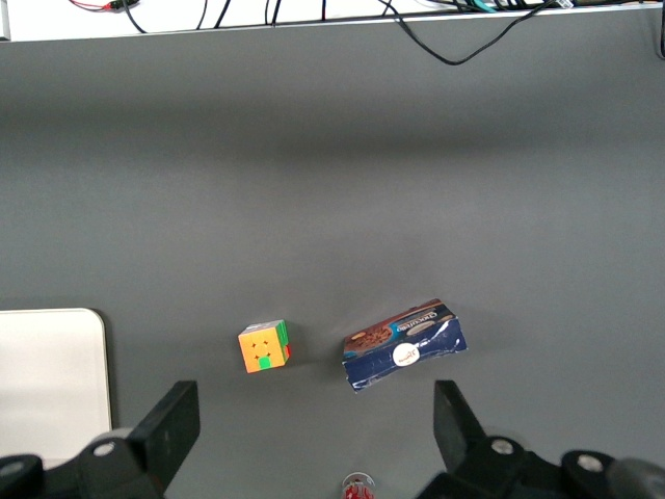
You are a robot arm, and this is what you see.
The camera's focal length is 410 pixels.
Checking the spot at pixel x=156, y=439 against the spot at pixel x=263, y=399, the one with less depth is the spot at pixel x=156, y=439.
The spot at pixel x=242, y=432 is at a depth of 65.3 centimeters.
The distance from the camera to the spot at pixel x=407, y=274 is 63.0 centimeters.
The camera is separated from the spot at pixel x=322, y=148 by 62.2 centimeters.
From where the picture was taken, the spot at pixel x=300, y=37 is about 61.1 centimeters away.
The distance between the camera and the spot at pixel x=110, y=238 comes out to 63.9 centimeters.
The direct distance between the spot at pixel x=156, y=439 and the spot at pixel x=263, y=399 works out to 57.5 centimeters.
